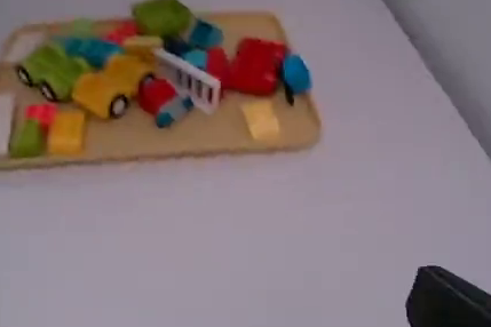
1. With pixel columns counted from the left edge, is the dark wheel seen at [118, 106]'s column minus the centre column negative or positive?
Negative.
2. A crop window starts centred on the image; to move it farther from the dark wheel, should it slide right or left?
Right.
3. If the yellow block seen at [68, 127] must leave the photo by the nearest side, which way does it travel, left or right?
Left.
